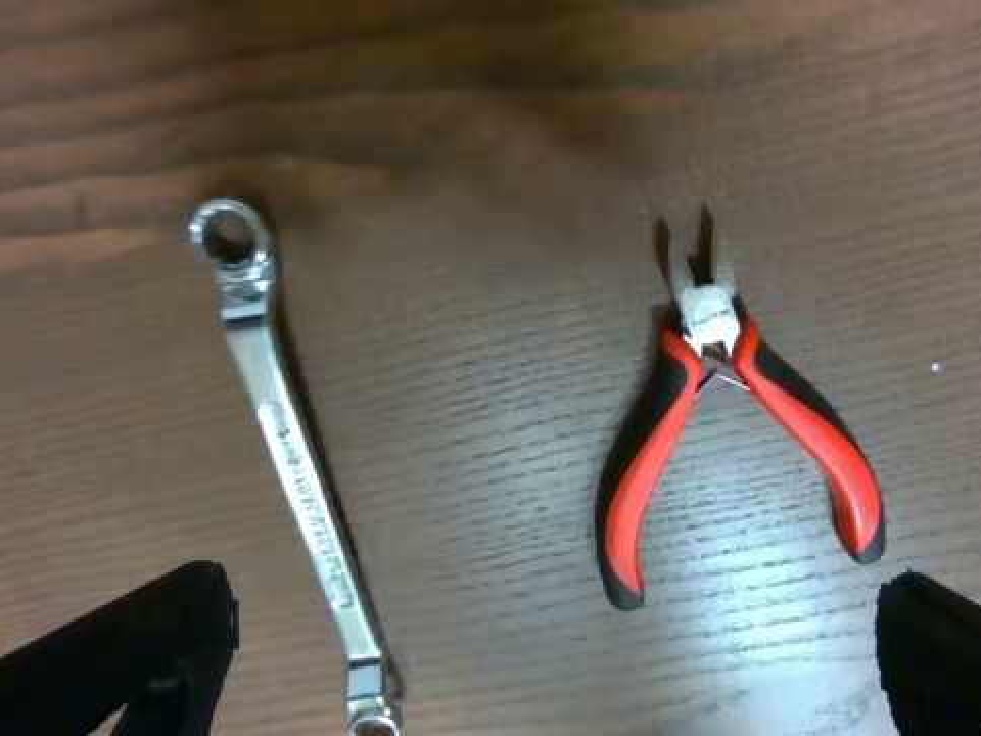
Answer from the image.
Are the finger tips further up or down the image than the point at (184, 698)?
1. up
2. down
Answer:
1
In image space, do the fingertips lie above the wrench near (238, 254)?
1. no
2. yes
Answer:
1
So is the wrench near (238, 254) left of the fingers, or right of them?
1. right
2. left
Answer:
2
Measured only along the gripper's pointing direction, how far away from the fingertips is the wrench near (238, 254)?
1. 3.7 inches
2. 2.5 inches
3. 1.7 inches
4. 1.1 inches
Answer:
1
